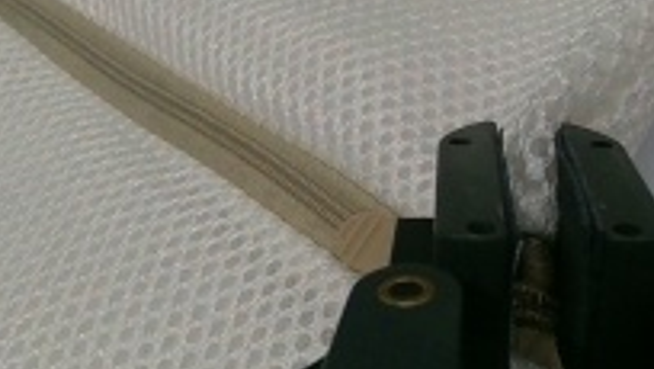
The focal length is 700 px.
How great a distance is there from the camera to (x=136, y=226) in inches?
5.65

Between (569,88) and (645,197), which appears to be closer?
(645,197)

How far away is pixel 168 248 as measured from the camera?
136 millimetres

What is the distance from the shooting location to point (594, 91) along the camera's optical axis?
10.9cm

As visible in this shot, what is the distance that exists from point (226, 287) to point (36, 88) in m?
0.092

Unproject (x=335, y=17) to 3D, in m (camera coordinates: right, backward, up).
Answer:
(0.002, -0.154, 0.037)

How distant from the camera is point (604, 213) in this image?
74mm

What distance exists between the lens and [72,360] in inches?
4.95

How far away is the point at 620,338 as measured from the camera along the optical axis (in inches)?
2.85

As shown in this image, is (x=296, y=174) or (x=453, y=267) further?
(x=296, y=174)

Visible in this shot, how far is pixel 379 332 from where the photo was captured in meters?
0.066

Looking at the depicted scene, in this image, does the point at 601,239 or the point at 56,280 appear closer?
the point at 601,239

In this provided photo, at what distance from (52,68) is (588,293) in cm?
15.6

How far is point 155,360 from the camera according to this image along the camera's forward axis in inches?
4.69

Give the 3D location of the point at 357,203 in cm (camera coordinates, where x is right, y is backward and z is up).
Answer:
(0.6, -12.2, -0.3)

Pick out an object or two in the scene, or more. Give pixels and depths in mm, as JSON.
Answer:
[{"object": "zipper", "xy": [110, 78], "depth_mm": 177}]

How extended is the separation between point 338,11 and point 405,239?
84mm
